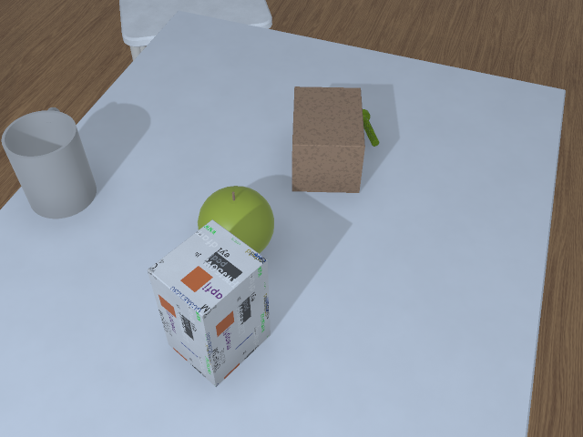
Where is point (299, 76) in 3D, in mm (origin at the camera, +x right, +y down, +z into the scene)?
(11, -197, 867)

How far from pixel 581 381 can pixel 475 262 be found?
1.133m

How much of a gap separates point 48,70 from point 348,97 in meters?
2.036

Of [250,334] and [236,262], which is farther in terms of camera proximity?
[250,334]

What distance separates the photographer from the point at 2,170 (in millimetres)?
2067

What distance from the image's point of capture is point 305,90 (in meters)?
0.729

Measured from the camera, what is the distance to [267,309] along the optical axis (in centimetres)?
55.9

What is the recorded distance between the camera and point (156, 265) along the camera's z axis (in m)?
0.502

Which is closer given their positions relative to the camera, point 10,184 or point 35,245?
point 35,245

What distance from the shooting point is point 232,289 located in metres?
0.488

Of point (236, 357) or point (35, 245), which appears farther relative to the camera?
point (35, 245)

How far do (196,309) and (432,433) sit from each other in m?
0.234

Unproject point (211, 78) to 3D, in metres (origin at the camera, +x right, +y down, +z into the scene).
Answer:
(-0.111, -0.194, 0.863)

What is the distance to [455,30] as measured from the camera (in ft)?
8.625

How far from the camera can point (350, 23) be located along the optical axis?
2.661 m

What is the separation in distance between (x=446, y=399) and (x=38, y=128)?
50.8 centimetres

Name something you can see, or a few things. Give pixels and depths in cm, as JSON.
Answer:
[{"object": "box", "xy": [213, 300], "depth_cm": 48.0}, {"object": "mug", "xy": [53, 173], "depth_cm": 64.5}, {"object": "bolt", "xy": [369, 128], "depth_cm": 77.5}]

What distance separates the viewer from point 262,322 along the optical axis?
56.7 centimetres
